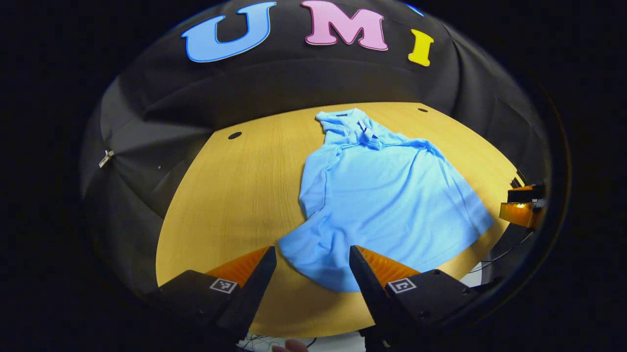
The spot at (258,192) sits 0.281 metres from the camera.
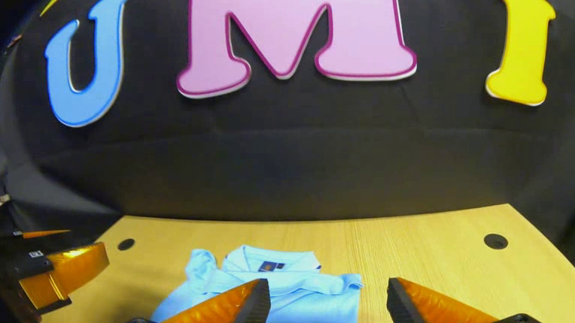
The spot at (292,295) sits 0.303 metres from the camera.
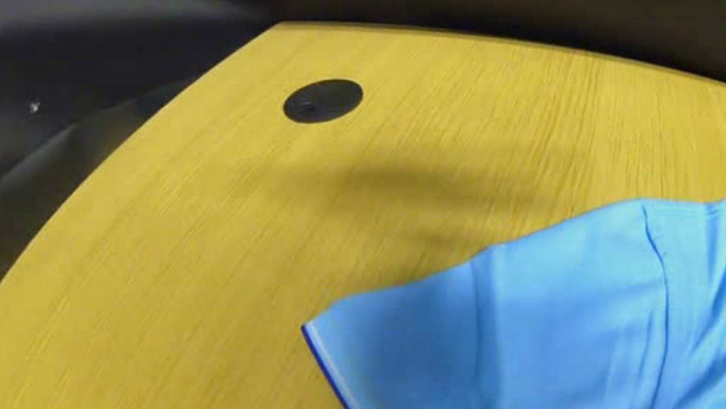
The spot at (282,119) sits 0.283 metres from the camera.
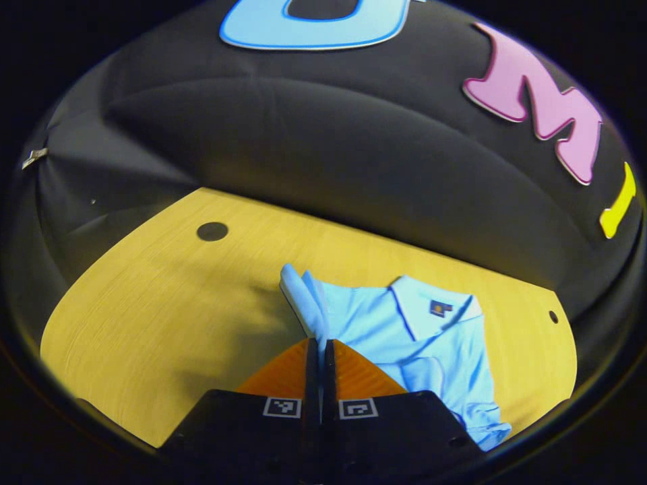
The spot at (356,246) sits 0.359 metres from the camera.
